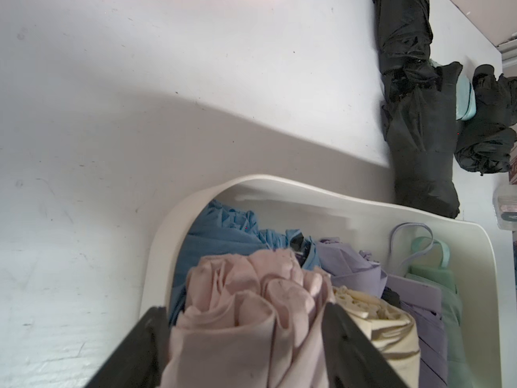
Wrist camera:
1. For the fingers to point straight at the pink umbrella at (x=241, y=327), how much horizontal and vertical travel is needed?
left by 0.1 inches and down by 0.6 inches
